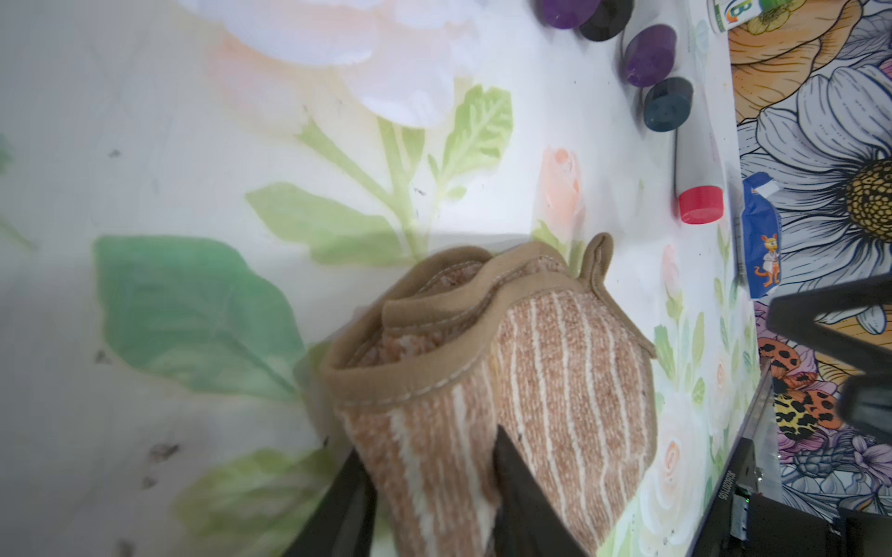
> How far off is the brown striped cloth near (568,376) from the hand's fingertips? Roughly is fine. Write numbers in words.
sixty-two millimetres
